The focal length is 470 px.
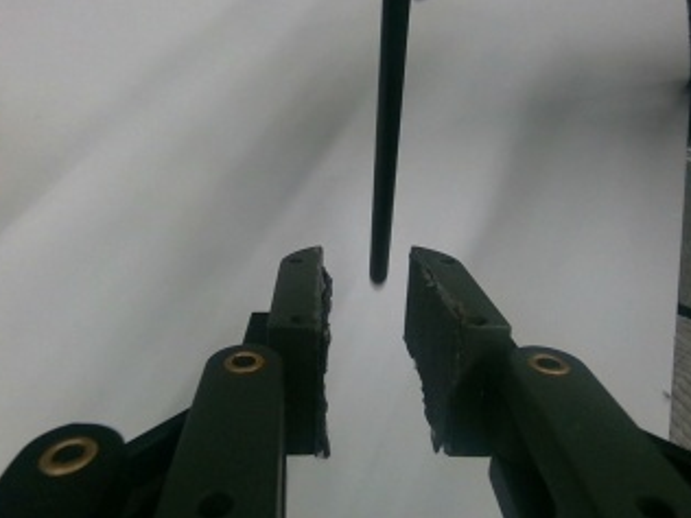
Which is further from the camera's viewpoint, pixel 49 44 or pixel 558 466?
pixel 49 44

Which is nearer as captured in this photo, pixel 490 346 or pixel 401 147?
pixel 490 346

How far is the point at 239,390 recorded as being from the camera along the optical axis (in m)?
0.067

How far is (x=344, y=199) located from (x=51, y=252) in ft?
0.399

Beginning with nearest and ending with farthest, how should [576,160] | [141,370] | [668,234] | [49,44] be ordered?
1. [141,370]
2. [668,234]
3. [576,160]
4. [49,44]

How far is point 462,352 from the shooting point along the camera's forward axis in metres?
0.078

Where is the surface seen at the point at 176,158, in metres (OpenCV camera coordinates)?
(-0.078, -0.046, 0.214)

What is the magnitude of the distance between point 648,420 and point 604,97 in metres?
0.175

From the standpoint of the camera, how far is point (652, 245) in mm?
207

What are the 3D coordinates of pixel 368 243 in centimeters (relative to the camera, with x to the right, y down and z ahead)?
(0.9, -0.6, 19.6)

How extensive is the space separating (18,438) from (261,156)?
0.144 meters

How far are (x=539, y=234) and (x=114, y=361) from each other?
175mm

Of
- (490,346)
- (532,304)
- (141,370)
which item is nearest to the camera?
(490,346)

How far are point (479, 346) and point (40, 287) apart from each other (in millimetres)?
168

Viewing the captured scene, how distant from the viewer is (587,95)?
0.852ft

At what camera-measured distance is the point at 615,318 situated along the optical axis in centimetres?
18.6

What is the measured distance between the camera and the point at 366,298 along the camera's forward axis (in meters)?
0.182

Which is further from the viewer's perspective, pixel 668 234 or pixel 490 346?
pixel 668 234

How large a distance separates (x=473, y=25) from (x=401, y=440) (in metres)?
0.249

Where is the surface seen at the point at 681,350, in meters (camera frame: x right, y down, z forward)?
(0.181, 0.050, 0.263)

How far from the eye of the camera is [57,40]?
25.6cm

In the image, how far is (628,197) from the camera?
0.221m

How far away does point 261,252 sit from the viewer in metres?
0.190
